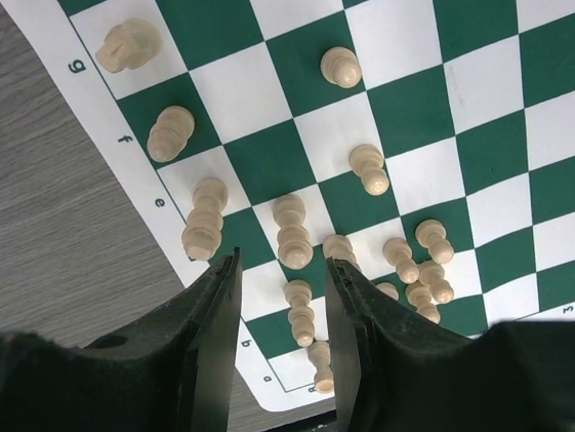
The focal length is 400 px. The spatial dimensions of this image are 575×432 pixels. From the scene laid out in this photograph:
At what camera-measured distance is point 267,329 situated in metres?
0.26

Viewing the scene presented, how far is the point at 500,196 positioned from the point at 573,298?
0.11 meters

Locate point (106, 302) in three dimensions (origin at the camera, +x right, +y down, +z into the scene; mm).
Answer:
(-109, 52, 242)

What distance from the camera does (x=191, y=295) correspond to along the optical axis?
0.331 ft

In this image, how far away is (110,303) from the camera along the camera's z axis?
0.24m

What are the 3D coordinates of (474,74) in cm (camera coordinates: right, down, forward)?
(8.9, -6.8, 18.9)

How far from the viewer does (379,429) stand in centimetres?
7.1

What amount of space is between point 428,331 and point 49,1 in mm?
188

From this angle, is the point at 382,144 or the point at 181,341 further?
the point at 382,144

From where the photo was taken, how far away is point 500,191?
221 mm

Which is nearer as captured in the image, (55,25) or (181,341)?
(181,341)

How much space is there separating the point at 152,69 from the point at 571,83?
201 millimetres

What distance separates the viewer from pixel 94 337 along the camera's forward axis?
255 mm

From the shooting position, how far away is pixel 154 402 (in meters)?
0.05

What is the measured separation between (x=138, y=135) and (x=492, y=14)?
172 mm

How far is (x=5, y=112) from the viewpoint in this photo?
0.609 ft

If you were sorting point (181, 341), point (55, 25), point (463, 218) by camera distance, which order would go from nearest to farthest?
point (181, 341) → point (55, 25) → point (463, 218)

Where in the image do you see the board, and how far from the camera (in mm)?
[406, 40], 180 mm
